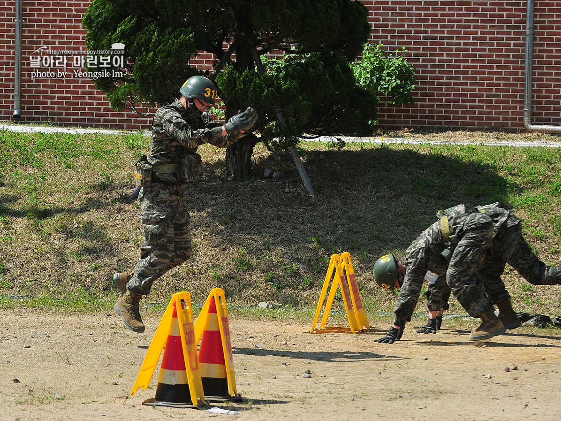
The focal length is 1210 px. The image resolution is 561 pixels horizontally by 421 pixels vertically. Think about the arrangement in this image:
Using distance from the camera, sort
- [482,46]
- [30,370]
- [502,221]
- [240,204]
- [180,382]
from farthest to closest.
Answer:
1. [482,46]
2. [240,204]
3. [502,221]
4. [30,370]
5. [180,382]

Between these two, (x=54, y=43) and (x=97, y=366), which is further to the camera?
(x=54, y=43)

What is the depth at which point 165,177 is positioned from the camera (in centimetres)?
1135

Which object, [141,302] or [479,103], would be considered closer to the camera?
[141,302]

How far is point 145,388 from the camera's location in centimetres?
803

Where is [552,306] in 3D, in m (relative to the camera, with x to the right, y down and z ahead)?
(3.43, 1.21, 15.20)

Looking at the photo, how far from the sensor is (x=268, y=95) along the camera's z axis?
1703 centimetres

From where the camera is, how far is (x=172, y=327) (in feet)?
25.4

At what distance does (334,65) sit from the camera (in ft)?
60.6

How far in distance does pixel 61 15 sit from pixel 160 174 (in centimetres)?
1616

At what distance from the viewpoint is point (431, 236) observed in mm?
11933

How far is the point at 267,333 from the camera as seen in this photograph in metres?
13.0

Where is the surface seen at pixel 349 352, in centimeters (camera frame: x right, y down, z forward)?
(64, 131, 1117)

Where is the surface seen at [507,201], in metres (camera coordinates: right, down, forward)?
(3.53, -0.14, 18.71)

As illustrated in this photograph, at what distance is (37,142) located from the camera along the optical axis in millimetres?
22903

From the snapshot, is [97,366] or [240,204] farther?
[240,204]

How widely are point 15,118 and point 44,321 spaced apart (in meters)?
14.3

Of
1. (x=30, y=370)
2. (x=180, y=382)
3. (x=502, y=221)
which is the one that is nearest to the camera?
(x=180, y=382)

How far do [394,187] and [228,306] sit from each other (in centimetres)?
498

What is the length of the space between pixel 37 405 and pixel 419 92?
60.6ft

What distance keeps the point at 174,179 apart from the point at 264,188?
27.6 feet

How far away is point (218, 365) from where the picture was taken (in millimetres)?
8087

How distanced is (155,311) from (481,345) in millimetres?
4728
